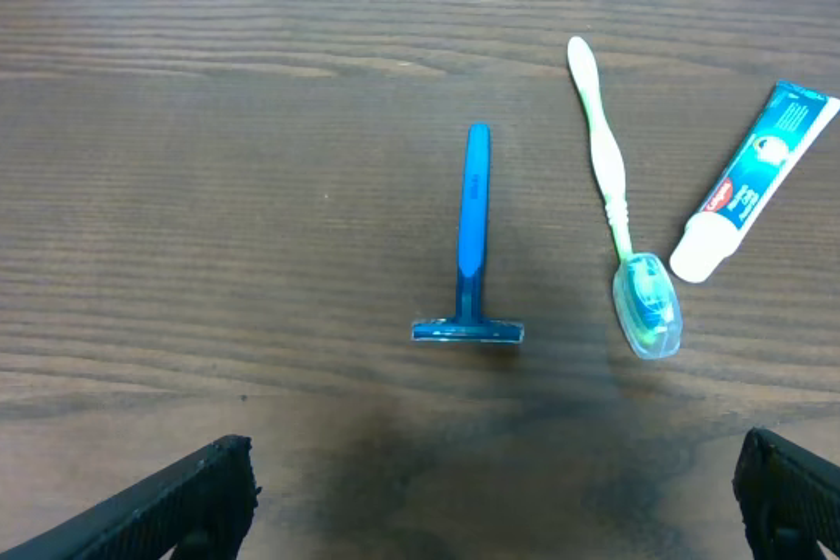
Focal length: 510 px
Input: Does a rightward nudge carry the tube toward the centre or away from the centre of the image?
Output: Away from the centre
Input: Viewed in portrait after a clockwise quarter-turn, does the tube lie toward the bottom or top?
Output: Bottom
